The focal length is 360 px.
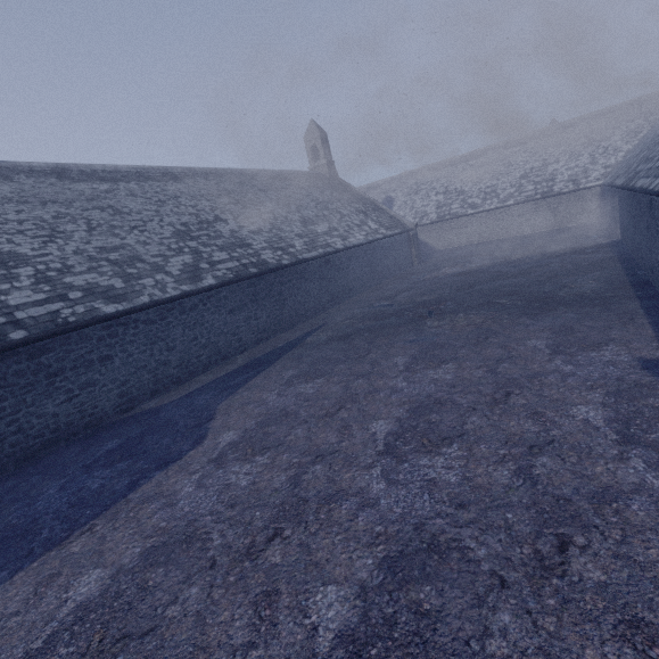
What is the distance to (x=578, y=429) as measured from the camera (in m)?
5.30

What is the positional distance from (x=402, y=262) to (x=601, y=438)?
23.2 m

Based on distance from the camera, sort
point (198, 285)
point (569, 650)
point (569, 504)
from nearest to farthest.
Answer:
point (569, 650)
point (569, 504)
point (198, 285)

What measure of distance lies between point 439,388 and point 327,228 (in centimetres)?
1603

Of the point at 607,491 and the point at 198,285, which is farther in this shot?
the point at 198,285

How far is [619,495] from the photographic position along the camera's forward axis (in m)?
4.07

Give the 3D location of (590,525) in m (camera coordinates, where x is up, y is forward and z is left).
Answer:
(-2.07, 3.82, -2.76)

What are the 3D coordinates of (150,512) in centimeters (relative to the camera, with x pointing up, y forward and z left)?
(-291, 599, 284)

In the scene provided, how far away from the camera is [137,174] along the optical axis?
1775 centimetres

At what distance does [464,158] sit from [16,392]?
41626 millimetres

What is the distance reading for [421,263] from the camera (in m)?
29.1

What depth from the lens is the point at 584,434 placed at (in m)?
5.18

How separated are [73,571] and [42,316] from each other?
6.99 m

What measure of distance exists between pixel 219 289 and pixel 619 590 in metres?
13.1

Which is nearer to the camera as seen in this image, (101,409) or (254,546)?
(254,546)

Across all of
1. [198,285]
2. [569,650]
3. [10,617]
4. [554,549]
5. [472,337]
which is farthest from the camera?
[198,285]

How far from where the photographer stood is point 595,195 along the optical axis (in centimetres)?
2845

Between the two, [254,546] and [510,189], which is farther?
[510,189]

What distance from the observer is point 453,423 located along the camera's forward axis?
20.5 feet

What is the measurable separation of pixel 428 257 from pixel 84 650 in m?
31.7

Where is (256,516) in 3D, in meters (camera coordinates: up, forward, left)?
(-2.64, 5.28, 1.03)

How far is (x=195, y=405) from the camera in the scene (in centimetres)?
1018

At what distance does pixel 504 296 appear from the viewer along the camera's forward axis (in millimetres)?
13402
